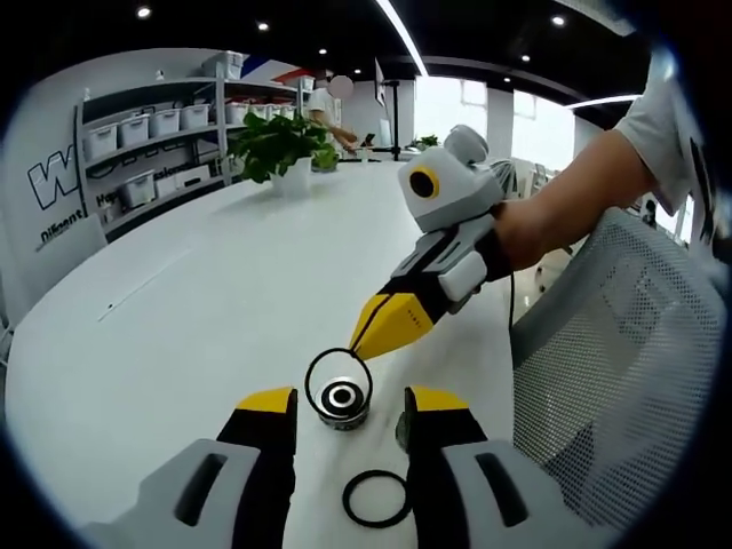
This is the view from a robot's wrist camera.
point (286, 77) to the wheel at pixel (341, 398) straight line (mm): 4516
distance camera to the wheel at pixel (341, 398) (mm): 163
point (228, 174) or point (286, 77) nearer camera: point (228, 174)
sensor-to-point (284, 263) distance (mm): 371
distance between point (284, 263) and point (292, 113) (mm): 3455
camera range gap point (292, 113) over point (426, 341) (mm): 2538
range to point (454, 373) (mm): 201
